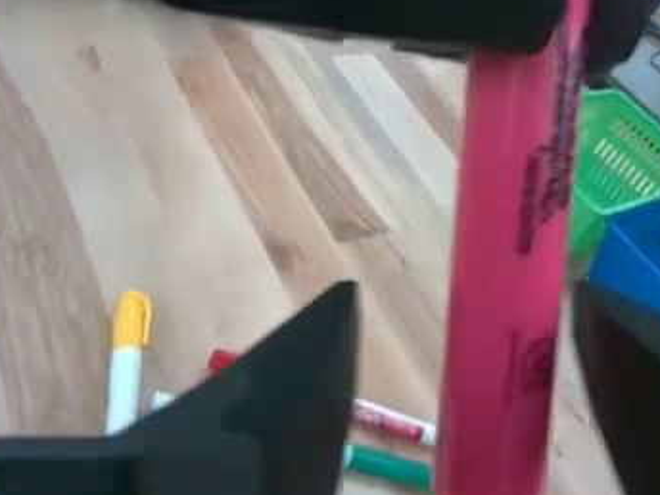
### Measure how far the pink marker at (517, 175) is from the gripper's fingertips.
around 3 cm

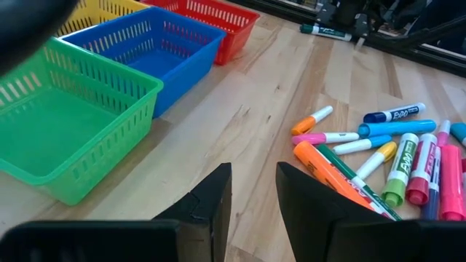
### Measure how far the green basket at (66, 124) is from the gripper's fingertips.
around 20 cm

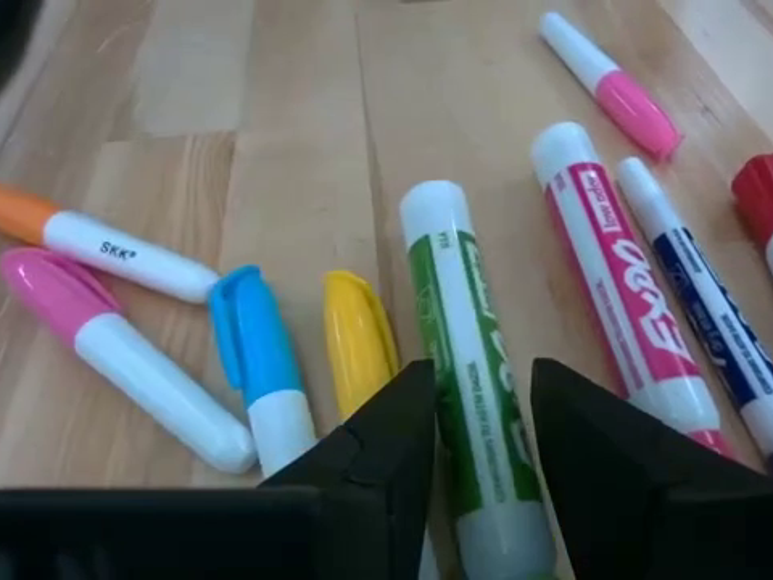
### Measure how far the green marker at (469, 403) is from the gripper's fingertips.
around 1 cm

